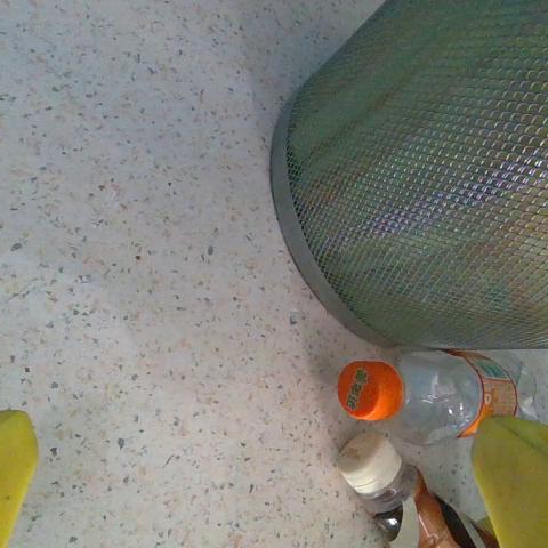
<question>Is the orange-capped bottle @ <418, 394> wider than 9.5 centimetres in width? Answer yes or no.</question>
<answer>No</answer>
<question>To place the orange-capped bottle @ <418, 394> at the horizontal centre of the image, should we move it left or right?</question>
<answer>Left</answer>
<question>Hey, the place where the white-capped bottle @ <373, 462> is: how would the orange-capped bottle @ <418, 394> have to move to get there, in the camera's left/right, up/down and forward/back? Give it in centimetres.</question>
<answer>Left 2.2 centimetres / down 4.1 centimetres / forward 0.7 centimetres</answer>
